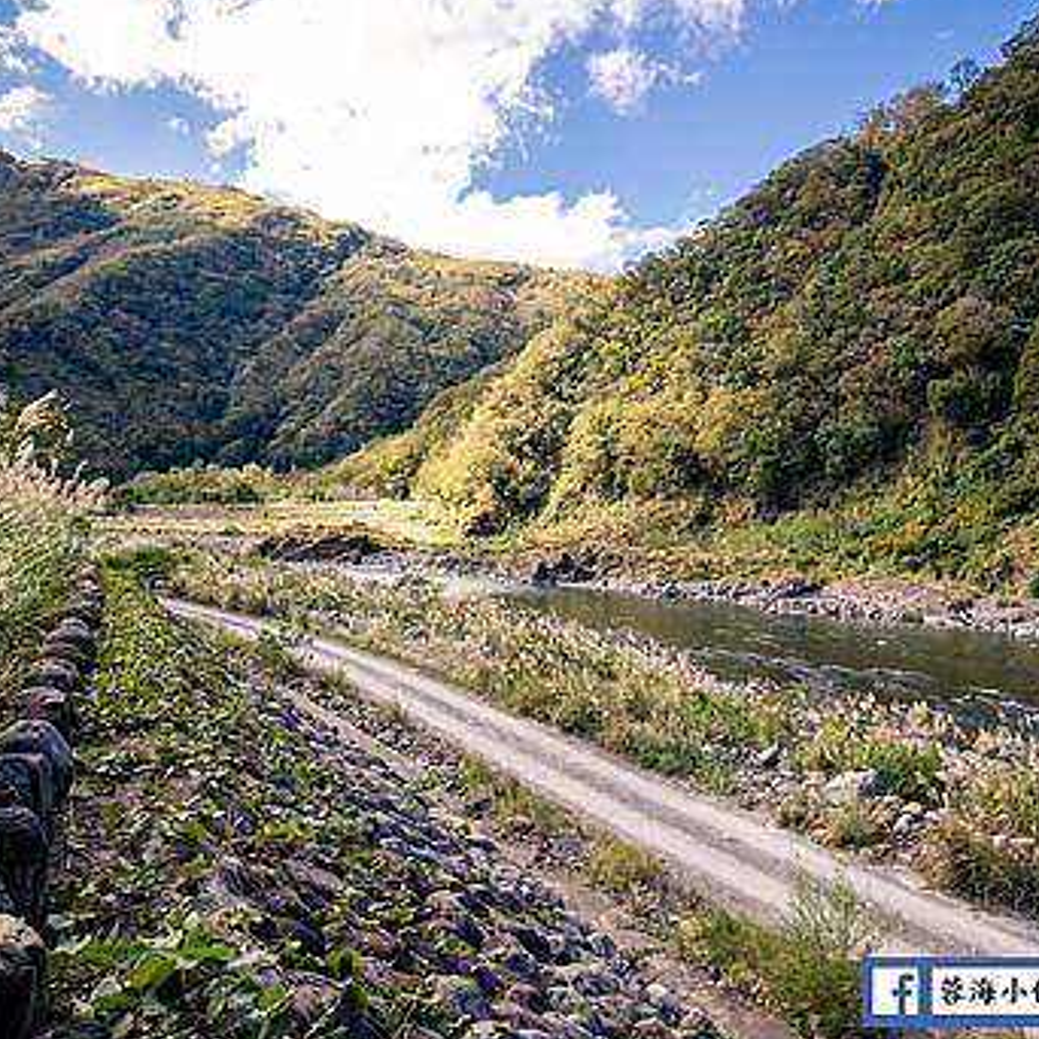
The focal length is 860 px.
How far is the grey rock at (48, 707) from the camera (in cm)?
525.8
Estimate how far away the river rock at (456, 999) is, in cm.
478.1
